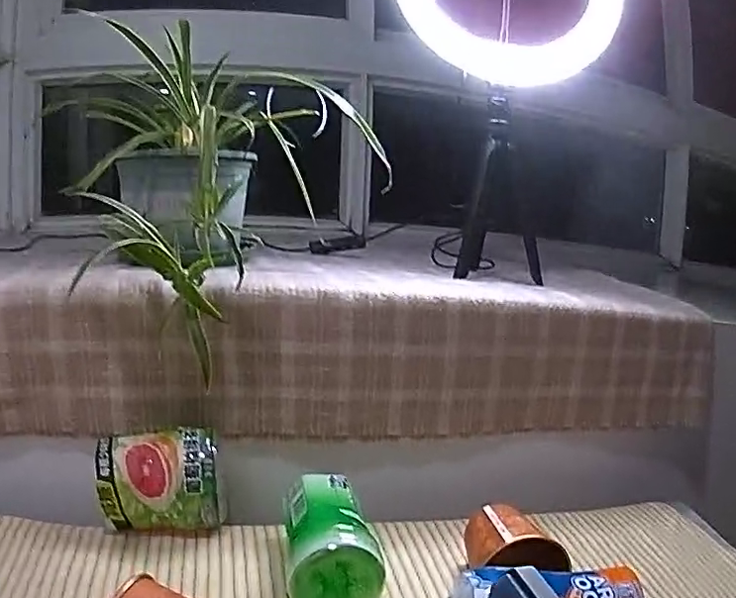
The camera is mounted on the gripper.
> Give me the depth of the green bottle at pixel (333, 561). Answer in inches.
14.0 in.
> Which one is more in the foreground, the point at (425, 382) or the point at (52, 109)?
The point at (425, 382).
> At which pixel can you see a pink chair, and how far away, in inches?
Not visible.
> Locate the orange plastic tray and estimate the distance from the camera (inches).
Not in this picture.
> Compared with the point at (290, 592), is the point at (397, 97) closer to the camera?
No.
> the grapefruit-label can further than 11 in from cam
Yes.
